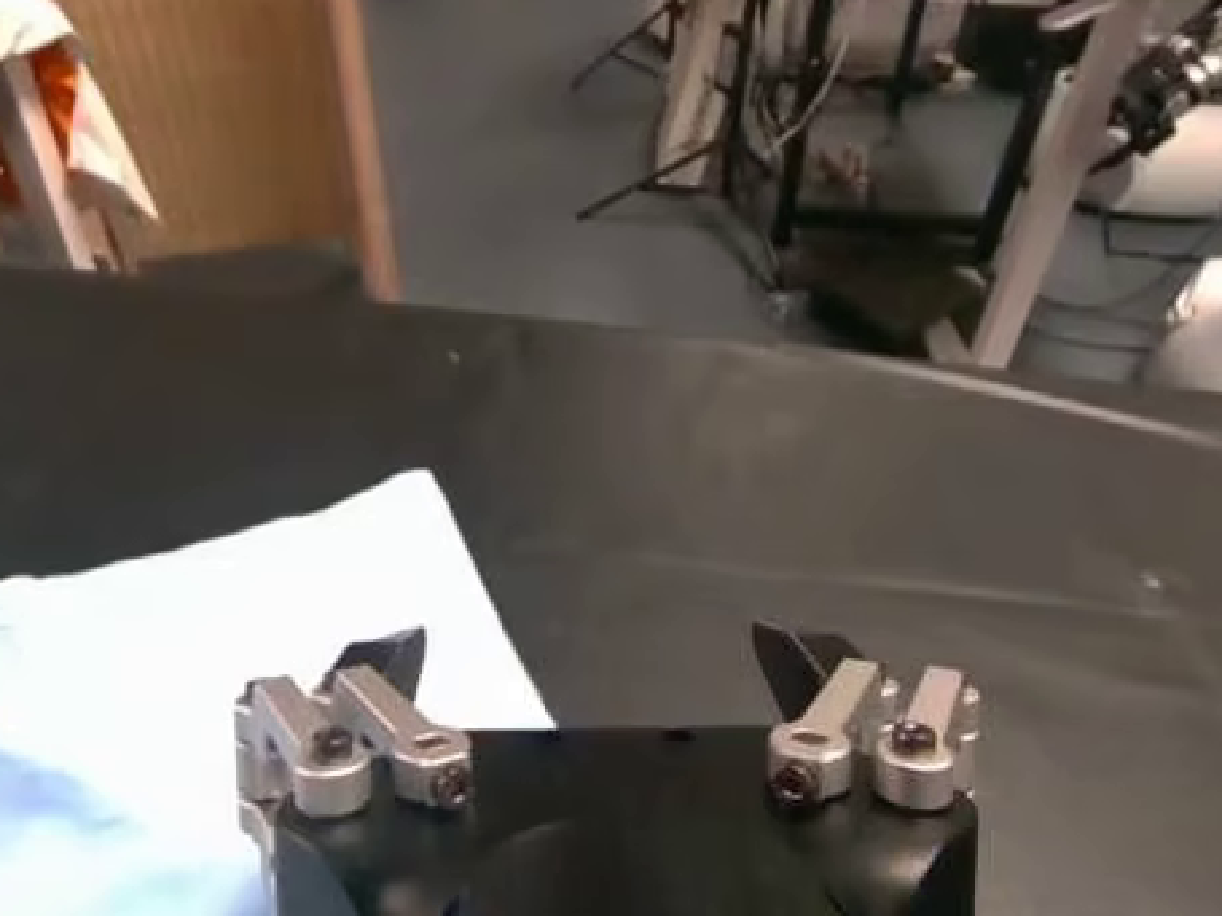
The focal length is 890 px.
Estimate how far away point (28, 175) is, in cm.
103.1
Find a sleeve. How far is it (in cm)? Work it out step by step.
Pixel: (226, 632)
Opposite edges: (5, 730), (491, 602)
Span in pixels = sqrt((491 - 5)^2 + (730 - 602)^2) = 503 px
Actual span: about 14.9 cm
Depth = focal length * actual span / span in pixels = 890 * 14.9 / 503 = 26.4 cm
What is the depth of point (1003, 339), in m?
1.530
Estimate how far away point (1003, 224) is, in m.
2.082
